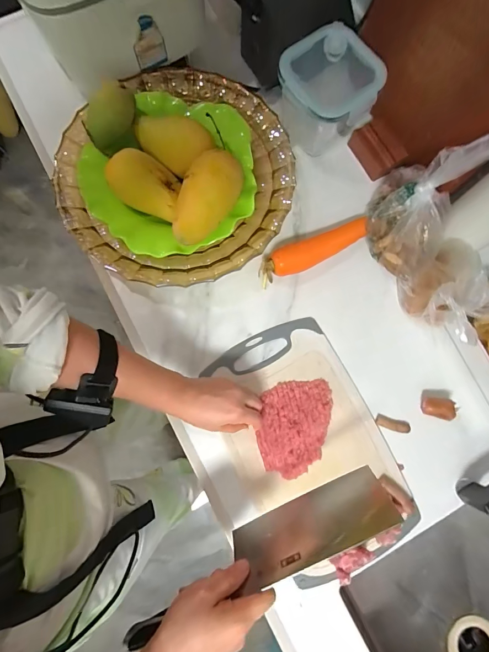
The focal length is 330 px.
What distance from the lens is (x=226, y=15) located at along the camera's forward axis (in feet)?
2.101

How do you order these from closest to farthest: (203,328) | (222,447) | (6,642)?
(6,642) < (222,447) < (203,328)

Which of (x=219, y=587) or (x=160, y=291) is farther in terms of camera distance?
(x=160, y=291)

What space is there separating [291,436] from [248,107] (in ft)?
1.762

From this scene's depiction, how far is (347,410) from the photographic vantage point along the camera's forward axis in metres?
0.487

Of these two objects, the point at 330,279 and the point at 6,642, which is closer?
the point at 6,642

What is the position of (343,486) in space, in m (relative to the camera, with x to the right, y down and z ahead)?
(0.115, 0.186, 0.380)

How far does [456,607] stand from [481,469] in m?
0.420

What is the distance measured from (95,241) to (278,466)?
1.384 ft

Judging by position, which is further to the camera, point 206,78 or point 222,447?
point 206,78

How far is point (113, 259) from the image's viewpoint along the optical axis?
0.483 metres

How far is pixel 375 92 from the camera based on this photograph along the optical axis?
46.8cm

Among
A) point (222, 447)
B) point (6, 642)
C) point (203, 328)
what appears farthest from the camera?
point (203, 328)

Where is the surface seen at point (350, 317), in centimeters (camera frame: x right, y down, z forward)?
(17.9, -1.4, 55.4)

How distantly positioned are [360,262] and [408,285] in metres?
0.080

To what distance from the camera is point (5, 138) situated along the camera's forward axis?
5.132ft

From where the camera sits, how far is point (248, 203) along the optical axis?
47.4 cm

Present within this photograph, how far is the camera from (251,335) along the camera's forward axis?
513mm

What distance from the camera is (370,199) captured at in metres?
0.557

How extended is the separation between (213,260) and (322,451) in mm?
325

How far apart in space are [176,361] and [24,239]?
1227mm

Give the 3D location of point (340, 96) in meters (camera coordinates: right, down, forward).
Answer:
(0.154, -0.371, 0.528)

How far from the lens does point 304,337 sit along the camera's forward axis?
1.649 ft
